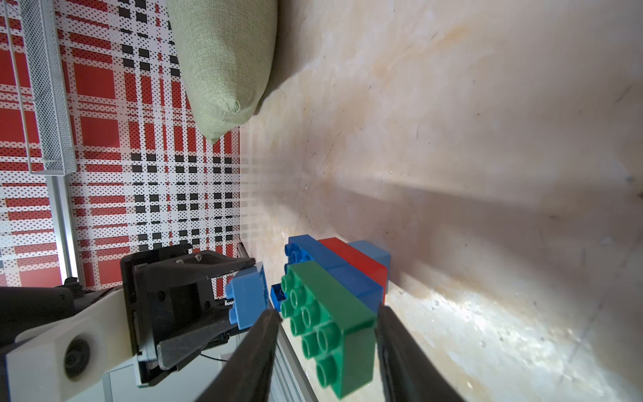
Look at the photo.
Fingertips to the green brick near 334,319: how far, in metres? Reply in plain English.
Straight-line range from the fingertips to the green brick near 334,319: 0.010 metres.
